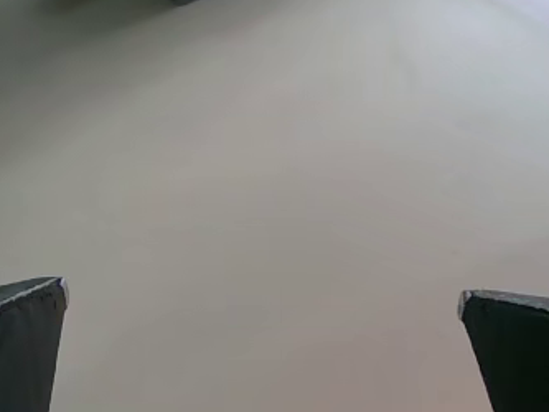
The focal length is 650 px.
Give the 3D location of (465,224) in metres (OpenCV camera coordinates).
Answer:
(0.074, 0.008, 0.261)

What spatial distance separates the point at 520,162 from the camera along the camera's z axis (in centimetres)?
28.5

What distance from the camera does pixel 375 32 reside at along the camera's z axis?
0.355 meters

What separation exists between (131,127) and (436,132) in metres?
0.138

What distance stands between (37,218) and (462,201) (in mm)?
174

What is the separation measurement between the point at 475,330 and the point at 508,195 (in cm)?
18.2

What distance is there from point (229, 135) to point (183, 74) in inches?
2.11

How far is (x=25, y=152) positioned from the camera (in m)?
0.293

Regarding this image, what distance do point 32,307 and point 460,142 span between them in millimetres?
242

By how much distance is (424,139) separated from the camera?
0.297m

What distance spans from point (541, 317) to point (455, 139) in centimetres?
22.2

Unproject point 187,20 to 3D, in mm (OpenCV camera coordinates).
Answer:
(-49, -102, 367)

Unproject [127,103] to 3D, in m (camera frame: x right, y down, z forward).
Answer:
(-0.071, -0.050, 0.318)

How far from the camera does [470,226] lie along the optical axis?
260mm

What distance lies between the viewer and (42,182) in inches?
11.01

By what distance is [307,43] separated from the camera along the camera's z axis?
350 millimetres

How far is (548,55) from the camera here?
33.5 centimetres

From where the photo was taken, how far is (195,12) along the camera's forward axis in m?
0.372
